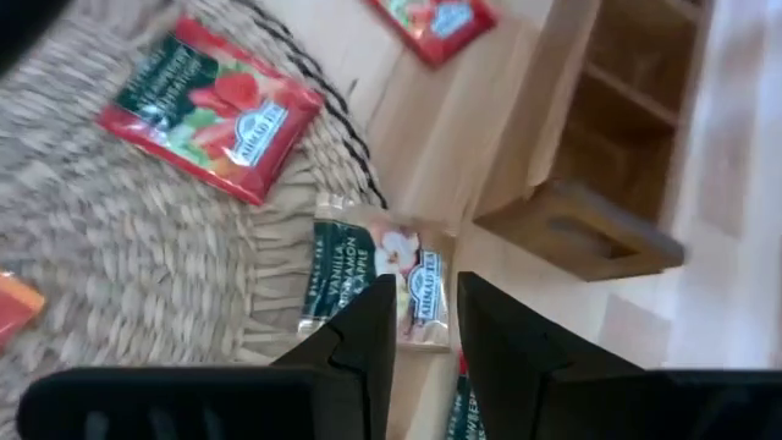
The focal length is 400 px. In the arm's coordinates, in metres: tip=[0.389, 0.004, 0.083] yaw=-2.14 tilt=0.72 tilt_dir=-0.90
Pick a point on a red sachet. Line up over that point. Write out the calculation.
Red sachet: at (213, 111)
Where the gripper would land: (368, 318)
Offset right in the image ≈ -0.077 m
Offset up in the image ≈ 0.087 m
Image right, in the arm's axes = (cos(yaw), sin(yaw)) = (cos(-2.14), sin(-2.14)) = (-0.539, -0.842)
Image up, in the arm's axes = (-sin(yaw), cos(yaw)) = (0.842, -0.539)
Move = offset right · image right + offset up · image up = -0.077 · (-0.539, -0.842) + 0.087 · (0.842, -0.539) = (0.115, 0.018) m
New position = tip + move = (0.389, 0.004) + (0.115, 0.018) = (0.504, 0.022) m
Distance to move = √(0.115² + 0.018²) = 0.116 m
Lined up already (within 0.02 m)? 0.116 ≥ 0.02, so no
